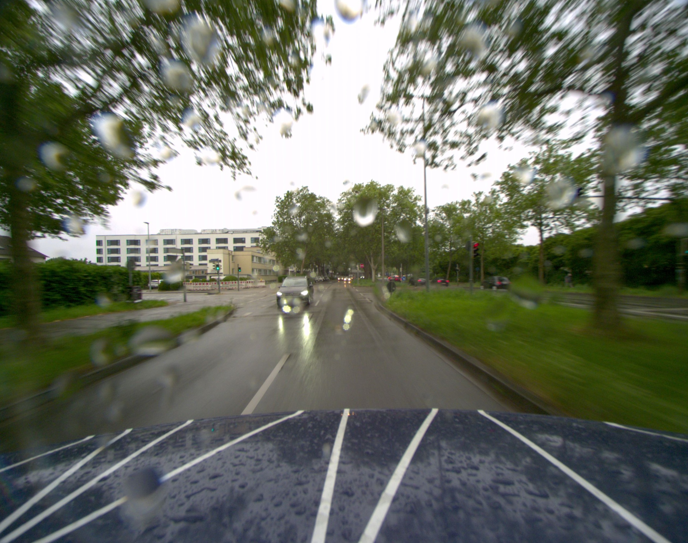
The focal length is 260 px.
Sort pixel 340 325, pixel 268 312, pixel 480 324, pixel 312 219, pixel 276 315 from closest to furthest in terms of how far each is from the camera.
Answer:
pixel 480 324
pixel 340 325
pixel 276 315
pixel 268 312
pixel 312 219

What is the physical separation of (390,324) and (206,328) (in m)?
6.35

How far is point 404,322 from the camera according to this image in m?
8.08

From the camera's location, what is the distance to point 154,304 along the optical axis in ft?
50.3

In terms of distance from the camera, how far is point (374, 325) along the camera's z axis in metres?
9.13

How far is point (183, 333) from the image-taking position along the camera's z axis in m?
7.56

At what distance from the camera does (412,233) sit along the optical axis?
46.4 meters

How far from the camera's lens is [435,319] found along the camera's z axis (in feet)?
26.9

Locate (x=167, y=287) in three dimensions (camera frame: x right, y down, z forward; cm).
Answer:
(-2240, 205, 3344)

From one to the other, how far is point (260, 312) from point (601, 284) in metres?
12.6

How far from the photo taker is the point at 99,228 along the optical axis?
27.2 ft

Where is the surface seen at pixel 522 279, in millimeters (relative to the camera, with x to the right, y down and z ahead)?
(24623, 1139, 35640)

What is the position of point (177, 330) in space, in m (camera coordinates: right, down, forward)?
(-4.93, 1.74, 7.75)

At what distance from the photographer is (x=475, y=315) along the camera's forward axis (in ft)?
29.1

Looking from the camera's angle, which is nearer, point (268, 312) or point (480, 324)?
point (480, 324)

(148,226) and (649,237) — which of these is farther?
(148,226)

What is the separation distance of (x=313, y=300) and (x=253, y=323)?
18.3 ft

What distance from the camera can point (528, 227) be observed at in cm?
2687

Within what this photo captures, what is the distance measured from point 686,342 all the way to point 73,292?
899 inches

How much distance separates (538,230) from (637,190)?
12462 millimetres

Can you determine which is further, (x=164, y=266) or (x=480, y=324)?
(x=164, y=266)

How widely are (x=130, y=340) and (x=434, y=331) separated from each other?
7567 millimetres

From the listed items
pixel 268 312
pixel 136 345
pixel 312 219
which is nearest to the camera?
pixel 136 345
